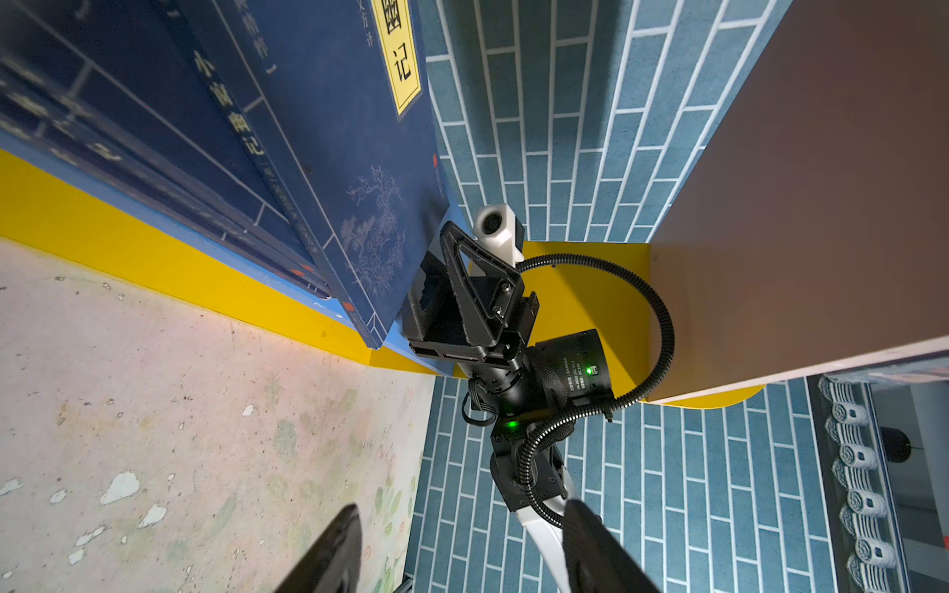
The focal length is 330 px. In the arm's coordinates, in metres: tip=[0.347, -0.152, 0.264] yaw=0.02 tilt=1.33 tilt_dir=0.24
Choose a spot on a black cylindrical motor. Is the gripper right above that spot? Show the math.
Black cylindrical motor: pixel (575, 369)
Going straight down, the gripper lands: left of the picture
Gap right in the picture ≈ 0.183 m
Gap up in the picture ≈ -0.025 m
Picture right, in the arm's axes = (cos(yaw), sin(yaw)) = (cos(0.02), sin(0.02)) = (1.000, 0.020)
Picture up, in the arm's axes = (-sin(yaw), cos(yaw)) = (-0.020, 1.000)
Move = gap right × picture right + gap up × picture up = 0.183 × (1.000, 0.020) + (-0.025) × (-0.020, 1.000) = (0.183, -0.021) m
Target = tip + move = (0.347, -0.152) + (0.183, -0.021) = (0.530, -0.173) m
Distance to move = √(0.183² + (-0.021)²) = 0.184 m
Lined up (within 0.02 m)? 0.184 ≥ 0.02, so no
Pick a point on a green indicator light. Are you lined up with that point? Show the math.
Green indicator light: pixel (510, 424)
Going straight down, the gripper lands: left of the picture
Gap right in the picture ≈ 0.185 m
Gap up in the picture ≈ -0.076 m
Picture right, in the arm's axes = (cos(yaw), sin(yaw)) = (cos(0.02), sin(0.02)) = (1.000, 0.020)
Picture up, in the arm's axes = (-sin(yaw), cos(yaw)) = (-0.020, 1.000)
Move = gap right × picture right + gap up × picture up = 0.185 × (1.000, 0.020) + (-0.076) × (-0.020, 1.000) = (0.187, -0.072) m
Target = tip + move = (0.347, -0.152) + (0.187, -0.072) = (0.534, -0.224) m
Distance to move = √(0.187² + (-0.072)²) = 0.200 m
Lined up (within 0.02 m)? 0.200 ≥ 0.02, so no
